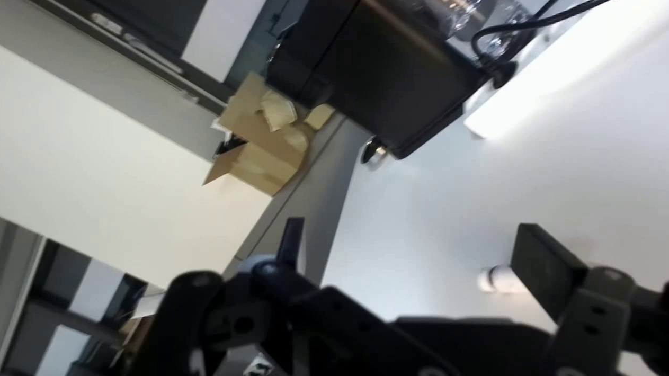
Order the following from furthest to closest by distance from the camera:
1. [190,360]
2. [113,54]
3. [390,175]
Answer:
1. [113,54]
2. [390,175]
3. [190,360]

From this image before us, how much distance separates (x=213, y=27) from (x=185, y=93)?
1.532 feet

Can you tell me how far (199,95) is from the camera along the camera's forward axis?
7.938 feet

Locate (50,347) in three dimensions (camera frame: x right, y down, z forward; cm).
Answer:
(-216.7, 121.4, 297.9)

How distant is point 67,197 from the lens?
76.45 inches

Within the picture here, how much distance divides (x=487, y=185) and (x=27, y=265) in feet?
10.345

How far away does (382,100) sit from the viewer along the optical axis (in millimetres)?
668

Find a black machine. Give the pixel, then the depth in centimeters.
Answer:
(388, 65), 61.2 centimeters

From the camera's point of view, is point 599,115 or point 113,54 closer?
point 599,115

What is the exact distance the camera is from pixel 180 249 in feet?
6.803

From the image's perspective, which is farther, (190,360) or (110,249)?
(110,249)

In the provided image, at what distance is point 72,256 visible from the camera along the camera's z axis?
109.67 inches

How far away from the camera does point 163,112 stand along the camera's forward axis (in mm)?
2038

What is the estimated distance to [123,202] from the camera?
1.966 m

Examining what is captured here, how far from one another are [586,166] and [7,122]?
227.3 centimetres

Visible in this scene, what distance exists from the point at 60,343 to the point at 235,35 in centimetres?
265.1

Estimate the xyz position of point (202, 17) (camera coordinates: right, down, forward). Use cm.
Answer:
(-81.1, -105.2, 240.5)

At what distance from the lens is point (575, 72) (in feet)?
1.391
